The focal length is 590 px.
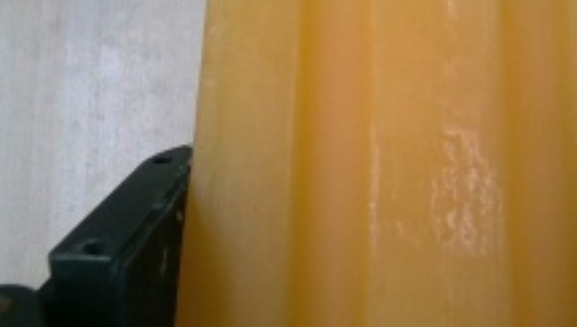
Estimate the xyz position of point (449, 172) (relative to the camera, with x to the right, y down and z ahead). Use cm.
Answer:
(2.2, 0.1, 7.6)

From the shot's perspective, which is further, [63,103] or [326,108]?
[63,103]

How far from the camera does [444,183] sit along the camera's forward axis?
2.99 inches

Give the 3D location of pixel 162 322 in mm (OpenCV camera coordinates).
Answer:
(-15, 20, 76)

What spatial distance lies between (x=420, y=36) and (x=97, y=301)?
0.172 feet

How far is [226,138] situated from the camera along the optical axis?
82mm

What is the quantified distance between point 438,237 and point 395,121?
16 mm

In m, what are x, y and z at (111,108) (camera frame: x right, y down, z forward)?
(-0.057, -0.018, 0.200)

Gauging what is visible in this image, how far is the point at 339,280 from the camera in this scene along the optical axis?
7.6cm

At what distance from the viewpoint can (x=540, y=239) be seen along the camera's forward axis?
0.245ft

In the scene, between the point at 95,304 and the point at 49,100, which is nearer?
the point at 95,304

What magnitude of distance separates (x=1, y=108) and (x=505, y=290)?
7.16 inches

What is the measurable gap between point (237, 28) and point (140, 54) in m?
0.13

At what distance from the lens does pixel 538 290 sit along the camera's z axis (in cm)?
7.4

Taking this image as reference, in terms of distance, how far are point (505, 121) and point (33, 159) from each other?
0.544 feet

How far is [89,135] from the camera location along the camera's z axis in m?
0.20

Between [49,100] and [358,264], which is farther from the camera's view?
[49,100]

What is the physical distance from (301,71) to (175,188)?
0.078 ft

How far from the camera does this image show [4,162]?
201 mm

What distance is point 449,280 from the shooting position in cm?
7.4

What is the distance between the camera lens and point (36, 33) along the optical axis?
20.7 centimetres
